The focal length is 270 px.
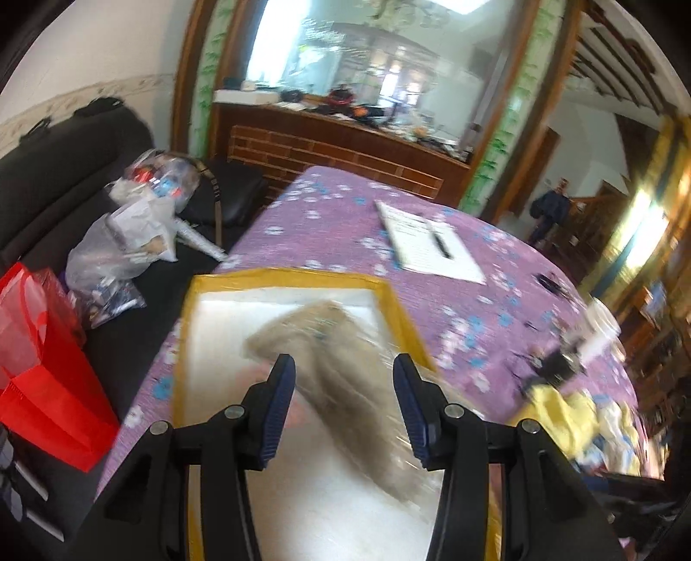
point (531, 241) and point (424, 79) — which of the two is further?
point (531, 241)

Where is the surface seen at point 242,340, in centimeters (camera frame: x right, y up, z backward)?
(-8.7, -4.3, -21.4)

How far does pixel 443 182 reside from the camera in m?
1.106

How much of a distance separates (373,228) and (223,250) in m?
0.607

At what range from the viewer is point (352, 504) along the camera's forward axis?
5.69 inches

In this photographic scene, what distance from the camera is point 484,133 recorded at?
0.949 metres

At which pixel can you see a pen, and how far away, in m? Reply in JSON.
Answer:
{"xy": [443, 247], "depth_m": 0.466}

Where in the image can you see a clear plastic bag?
(340, 357)

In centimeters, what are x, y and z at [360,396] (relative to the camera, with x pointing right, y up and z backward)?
(1.1, -7.3, -17.1)

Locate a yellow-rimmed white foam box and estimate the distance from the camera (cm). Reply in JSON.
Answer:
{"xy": [285, 275], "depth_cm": 23.6}

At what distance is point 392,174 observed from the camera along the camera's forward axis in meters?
1.081

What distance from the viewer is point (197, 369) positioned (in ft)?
0.584

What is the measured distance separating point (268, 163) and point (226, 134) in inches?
10.91

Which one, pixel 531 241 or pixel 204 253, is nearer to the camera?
pixel 204 253

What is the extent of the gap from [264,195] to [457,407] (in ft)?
3.940

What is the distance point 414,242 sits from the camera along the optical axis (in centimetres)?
44.6

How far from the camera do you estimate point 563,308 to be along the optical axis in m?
0.493

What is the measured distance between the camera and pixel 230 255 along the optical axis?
30.1 cm

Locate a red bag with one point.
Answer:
(42, 375)

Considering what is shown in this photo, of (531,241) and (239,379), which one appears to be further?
(531,241)

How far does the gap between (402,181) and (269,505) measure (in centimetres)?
120.5
